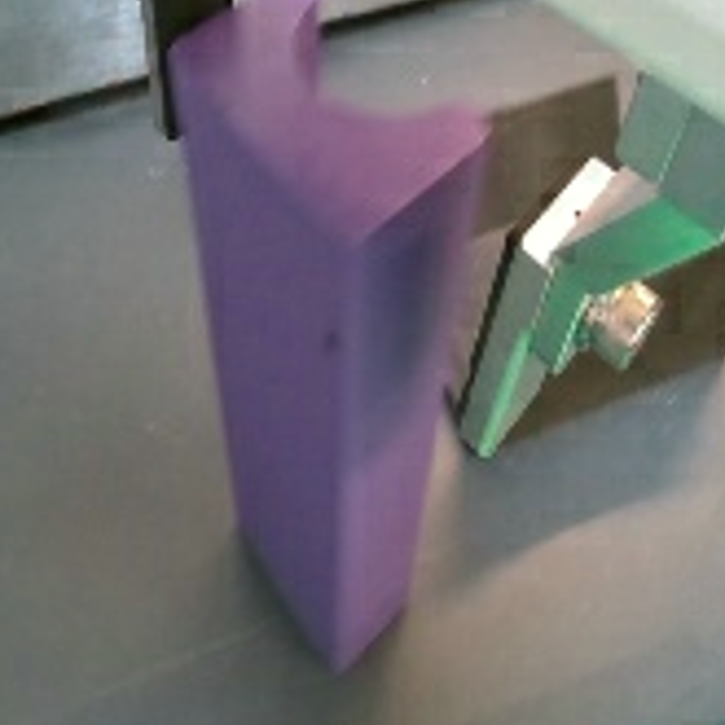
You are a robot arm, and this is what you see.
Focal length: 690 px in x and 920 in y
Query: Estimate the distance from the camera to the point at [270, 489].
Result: Around 0.201 meters.
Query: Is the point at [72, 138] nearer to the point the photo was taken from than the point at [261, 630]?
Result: No.
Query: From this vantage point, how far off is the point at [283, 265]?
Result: Around 0.136 meters.
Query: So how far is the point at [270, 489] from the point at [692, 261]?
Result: Around 0.157 meters.
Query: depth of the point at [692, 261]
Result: Around 0.249 meters.
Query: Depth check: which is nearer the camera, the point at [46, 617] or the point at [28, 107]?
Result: The point at [46, 617].
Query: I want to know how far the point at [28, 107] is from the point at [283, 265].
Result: Around 0.293 meters.
